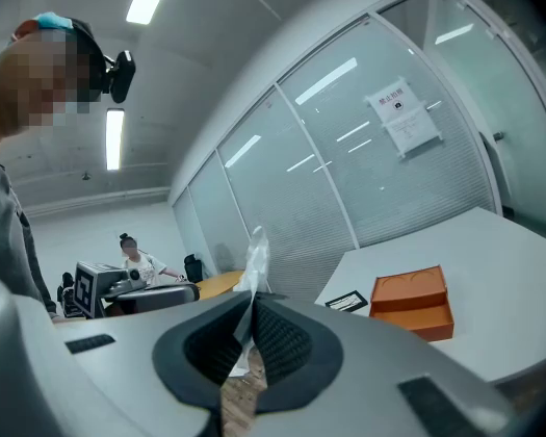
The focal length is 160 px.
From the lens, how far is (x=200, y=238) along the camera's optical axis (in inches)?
102.64

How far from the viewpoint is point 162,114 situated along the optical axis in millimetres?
2026

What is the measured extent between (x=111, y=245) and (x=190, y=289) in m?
3.767

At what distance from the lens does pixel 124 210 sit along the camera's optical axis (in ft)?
8.278

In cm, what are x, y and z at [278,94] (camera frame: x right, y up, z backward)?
(8.1, 117.5, -125.9)

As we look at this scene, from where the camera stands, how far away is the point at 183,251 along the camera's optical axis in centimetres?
314.7

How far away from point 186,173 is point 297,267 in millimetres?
2365

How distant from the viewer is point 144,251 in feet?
8.570

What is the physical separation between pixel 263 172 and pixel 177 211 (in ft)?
8.221

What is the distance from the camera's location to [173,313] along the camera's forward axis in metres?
0.064

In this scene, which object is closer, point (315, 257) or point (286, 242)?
point (315, 257)

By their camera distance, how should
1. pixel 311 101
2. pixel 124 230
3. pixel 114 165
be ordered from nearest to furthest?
pixel 311 101 → pixel 114 165 → pixel 124 230

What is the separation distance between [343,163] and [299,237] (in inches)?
29.20

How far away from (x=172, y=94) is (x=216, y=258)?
2799 mm

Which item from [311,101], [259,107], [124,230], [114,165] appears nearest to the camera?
[311,101]

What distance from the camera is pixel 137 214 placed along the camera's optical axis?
2708 millimetres

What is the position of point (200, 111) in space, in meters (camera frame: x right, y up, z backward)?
(-1.060, 1.626, -1.925)

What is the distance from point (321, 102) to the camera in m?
1.082

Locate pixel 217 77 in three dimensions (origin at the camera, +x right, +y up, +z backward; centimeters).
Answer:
(-68.2, 190.9, -158.5)

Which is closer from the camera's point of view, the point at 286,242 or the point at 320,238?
the point at 320,238

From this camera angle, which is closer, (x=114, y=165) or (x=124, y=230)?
(x=114, y=165)

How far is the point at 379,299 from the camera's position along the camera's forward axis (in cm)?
44.3

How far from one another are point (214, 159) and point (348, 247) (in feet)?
6.165
